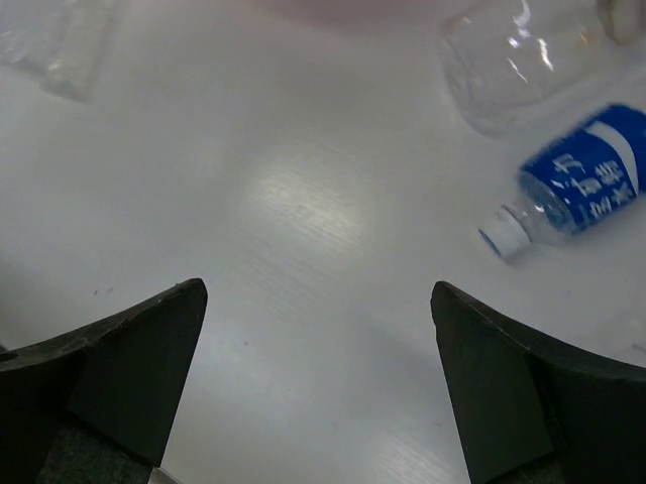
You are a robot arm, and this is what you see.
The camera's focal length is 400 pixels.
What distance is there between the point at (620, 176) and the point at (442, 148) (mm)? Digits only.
123
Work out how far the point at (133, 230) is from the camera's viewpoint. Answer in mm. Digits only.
373
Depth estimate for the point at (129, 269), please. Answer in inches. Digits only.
14.6
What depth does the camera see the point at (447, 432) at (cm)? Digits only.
29.7
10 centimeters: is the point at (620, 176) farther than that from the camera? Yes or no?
yes
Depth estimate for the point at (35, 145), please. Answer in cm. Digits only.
40.8
